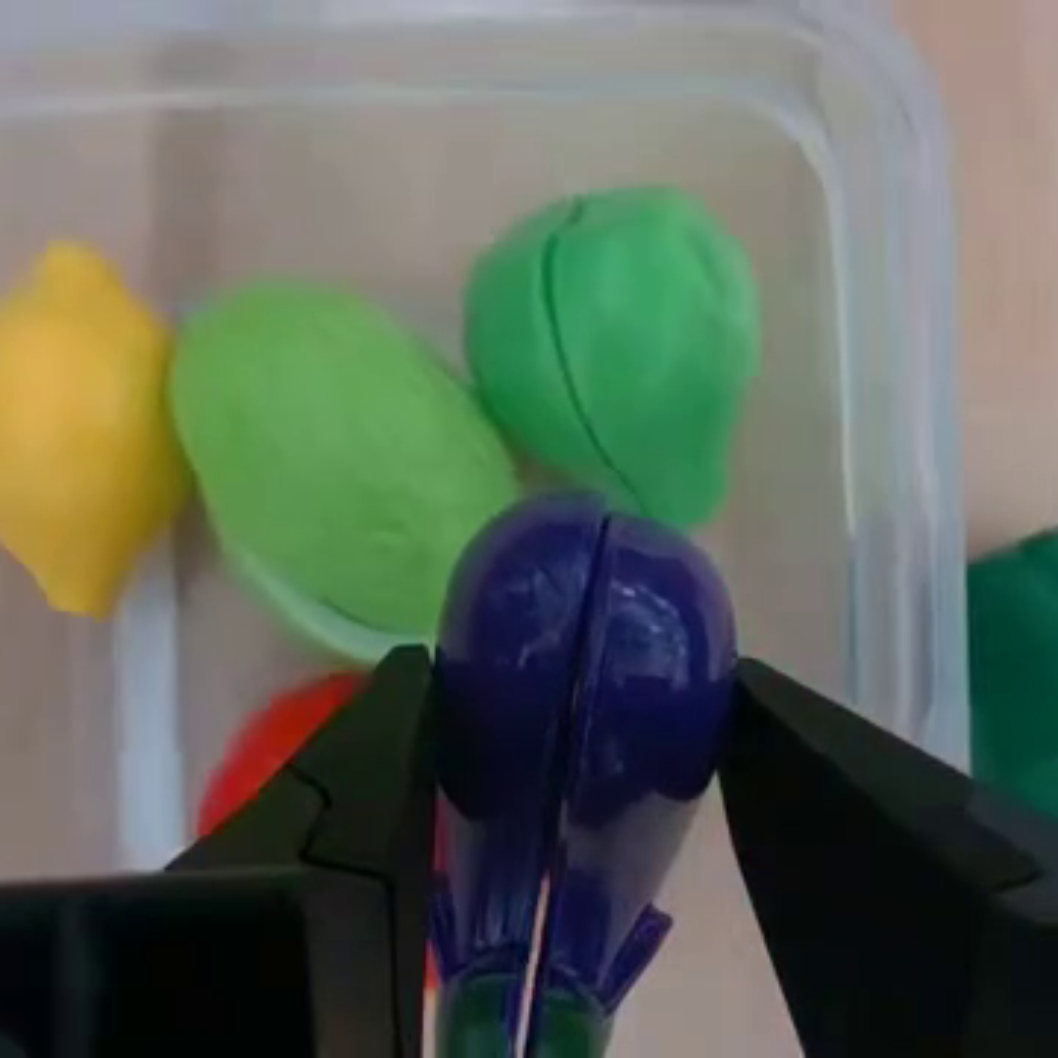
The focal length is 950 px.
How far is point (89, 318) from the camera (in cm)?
15.6
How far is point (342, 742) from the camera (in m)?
0.080
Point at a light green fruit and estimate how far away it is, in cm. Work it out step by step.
Pixel: (354, 468)
Opposite edges: (232, 555), (429, 357)
Size in pixels = sqrt((429 - 232)^2 + (555 - 357)^2) = 279 px
Real size ≈ 4.5 cm
Depth = focal length * real size / size in pixels = 950 * 4.5 / 279 = 15.3 cm
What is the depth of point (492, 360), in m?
0.151
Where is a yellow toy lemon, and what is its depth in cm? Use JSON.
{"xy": [60, 445], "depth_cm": 15.3}
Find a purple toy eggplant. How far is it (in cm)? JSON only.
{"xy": [589, 627], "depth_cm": 8.5}
